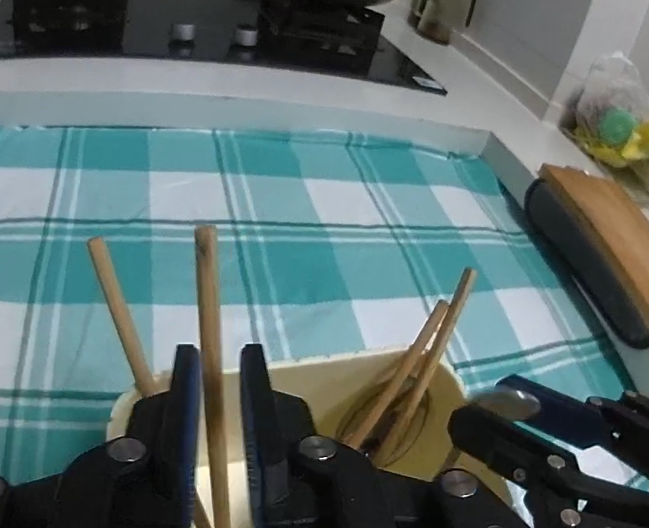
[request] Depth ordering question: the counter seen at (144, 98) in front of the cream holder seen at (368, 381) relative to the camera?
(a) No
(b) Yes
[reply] (a) No
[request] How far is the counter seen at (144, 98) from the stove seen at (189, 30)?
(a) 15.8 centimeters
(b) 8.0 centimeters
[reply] (a) 15.8 centimeters
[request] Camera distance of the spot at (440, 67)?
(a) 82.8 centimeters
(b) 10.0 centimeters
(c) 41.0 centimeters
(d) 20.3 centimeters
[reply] (a) 82.8 centimeters
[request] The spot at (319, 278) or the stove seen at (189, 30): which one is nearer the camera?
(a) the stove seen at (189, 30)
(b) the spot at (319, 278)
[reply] (b) the spot at (319, 278)
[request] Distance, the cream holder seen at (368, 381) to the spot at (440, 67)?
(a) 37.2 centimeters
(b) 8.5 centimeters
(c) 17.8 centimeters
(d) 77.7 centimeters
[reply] (d) 77.7 centimeters
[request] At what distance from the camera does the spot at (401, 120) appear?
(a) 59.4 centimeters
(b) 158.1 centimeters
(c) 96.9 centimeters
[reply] (a) 59.4 centimeters
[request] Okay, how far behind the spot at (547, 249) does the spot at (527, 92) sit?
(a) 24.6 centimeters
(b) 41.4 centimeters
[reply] (a) 24.6 centimeters
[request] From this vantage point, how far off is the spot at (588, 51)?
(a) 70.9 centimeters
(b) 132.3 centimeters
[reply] (a) 70.9 centimeters
